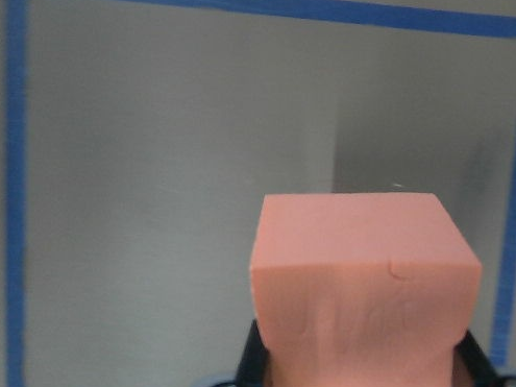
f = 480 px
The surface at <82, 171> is 0 millimeters above the work surface.
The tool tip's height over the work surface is 77 millimeters.
